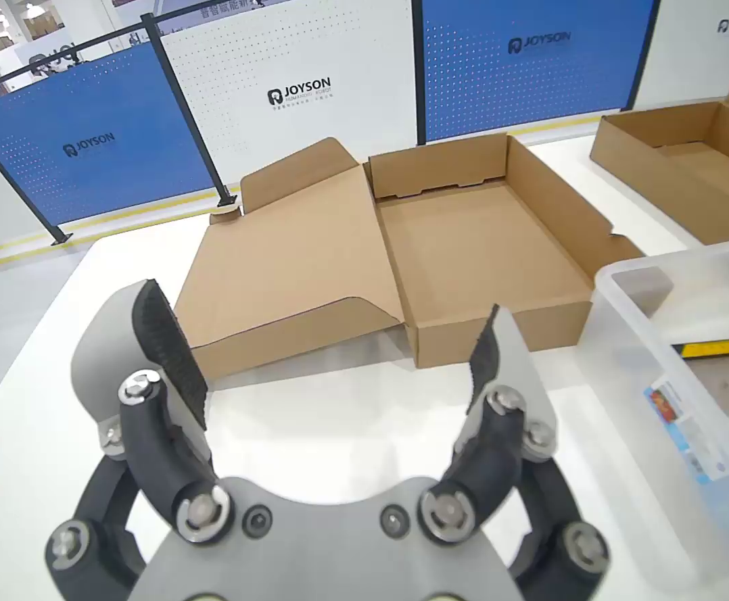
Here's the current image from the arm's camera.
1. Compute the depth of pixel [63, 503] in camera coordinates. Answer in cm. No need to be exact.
Looks like 26 cm.
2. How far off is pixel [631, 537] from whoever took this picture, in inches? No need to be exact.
About 8 in.
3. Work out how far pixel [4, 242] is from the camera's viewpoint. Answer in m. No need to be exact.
The depth is 2.46 m.
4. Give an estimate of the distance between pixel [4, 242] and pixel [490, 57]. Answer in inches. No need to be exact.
Approximately 163 in.
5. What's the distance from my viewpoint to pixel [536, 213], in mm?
It's about 436 mm away.
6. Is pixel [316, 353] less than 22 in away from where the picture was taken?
yes
